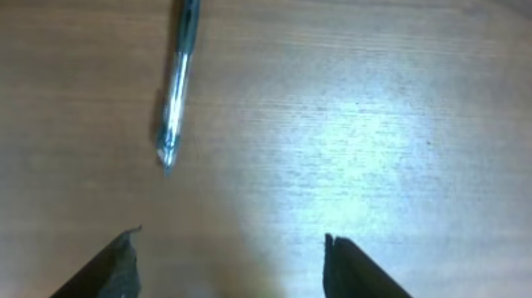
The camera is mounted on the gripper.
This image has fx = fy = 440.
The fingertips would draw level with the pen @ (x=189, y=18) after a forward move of 17 cm.
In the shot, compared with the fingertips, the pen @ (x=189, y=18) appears higher.
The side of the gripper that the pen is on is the left.
